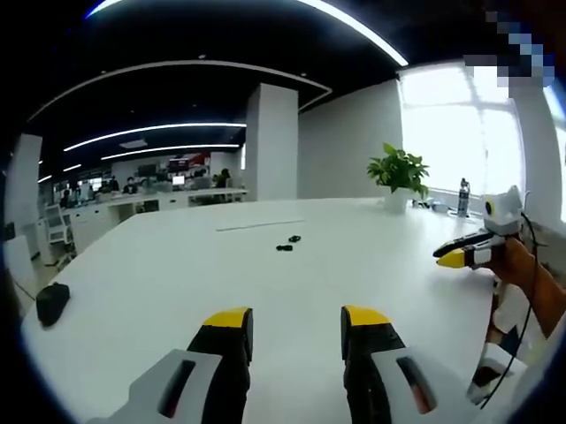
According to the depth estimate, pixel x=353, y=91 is 8 feet from the camera.
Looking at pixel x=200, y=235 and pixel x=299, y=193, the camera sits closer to pixel x=200, y=235.
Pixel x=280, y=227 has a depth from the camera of 2 feet.
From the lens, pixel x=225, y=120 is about 14 feet away.
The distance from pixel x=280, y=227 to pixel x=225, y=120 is 16 feet.
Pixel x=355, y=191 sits 10 feet from the camera.
